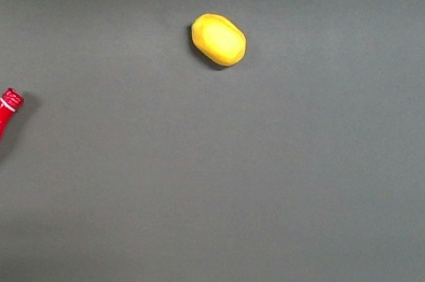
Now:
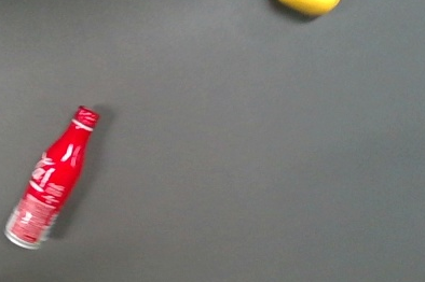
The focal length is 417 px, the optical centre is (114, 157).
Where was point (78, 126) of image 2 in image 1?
[3, 104]
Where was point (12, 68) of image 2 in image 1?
out of view
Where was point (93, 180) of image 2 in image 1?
[7, 155]
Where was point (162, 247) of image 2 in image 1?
[52, 228]
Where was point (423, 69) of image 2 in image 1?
[298, 133]
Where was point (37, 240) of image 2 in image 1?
out of view
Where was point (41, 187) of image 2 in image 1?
out of view
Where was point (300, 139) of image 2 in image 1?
[189, 165]
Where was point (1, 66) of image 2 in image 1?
out of view
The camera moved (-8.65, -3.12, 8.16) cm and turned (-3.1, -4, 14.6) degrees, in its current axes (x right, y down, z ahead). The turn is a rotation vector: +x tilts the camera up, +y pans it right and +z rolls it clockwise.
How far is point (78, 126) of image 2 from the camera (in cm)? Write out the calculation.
Match in image 1: (3, 104)
Lens distortion: small
With the camera's turn undone = (3, 104) rotated by (3.1, 4, -14.6) degrees = (20, 108)
Disparity in x = 20 - 78 = -58 px
Pixels from centre = 20 - 114 = -94 px
Depth = (focal length × move right - pixels from centre × move ahead) / disparity = (417 × (-8.65) - (-94) × 8.16) / (-58) = (-3607.05 - (-767.04)) / (-58) = -2840.01 / (-58) = 49.0 cm
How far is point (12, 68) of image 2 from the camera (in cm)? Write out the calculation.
Match in image 1: out of view, so can't triangulate
Estimated depth ≈ 50.7 cm
